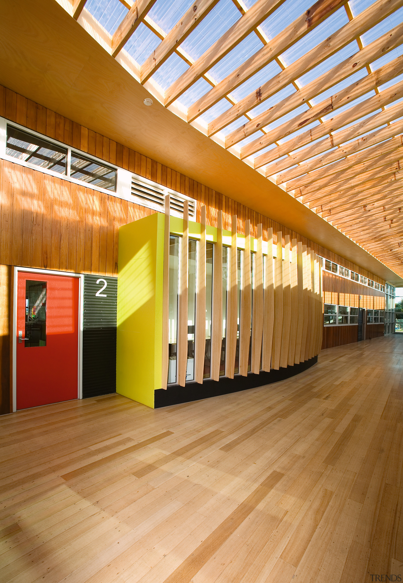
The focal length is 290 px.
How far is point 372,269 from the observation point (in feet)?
68.3

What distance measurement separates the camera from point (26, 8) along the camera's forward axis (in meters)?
3.21

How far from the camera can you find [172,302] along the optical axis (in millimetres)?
5156

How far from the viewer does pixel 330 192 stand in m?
7.45

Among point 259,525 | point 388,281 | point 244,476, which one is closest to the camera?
point 259,525

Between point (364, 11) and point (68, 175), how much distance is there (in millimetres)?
4699

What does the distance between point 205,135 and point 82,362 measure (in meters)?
4.74

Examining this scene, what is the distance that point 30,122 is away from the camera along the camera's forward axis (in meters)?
4.61

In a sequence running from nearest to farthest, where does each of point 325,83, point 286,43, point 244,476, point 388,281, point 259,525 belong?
point 259,525 < point 244,476 < point 286,43 < point 325,83 < point 388,281

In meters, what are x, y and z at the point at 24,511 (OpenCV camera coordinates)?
(-1.41, 1.75, 2.30)

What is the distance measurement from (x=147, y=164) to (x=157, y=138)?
850 millimetres

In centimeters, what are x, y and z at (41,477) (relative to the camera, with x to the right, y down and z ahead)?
(-152, 177, 275)

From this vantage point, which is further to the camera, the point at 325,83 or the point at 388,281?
the point at 388,281

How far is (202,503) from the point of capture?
2428mm

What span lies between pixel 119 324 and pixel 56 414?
1848 mm

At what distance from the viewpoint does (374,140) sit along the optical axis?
17.7 feet

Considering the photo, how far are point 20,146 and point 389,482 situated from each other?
647cm

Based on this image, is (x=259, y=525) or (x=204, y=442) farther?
(x=204, y=442)

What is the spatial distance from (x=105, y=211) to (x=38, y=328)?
248 cm

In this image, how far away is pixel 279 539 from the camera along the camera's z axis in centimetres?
205

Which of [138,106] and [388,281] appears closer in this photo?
[138,106]

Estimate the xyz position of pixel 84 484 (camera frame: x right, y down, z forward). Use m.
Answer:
(-1.07, 1.77, 2.65)

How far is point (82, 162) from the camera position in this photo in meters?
5.33
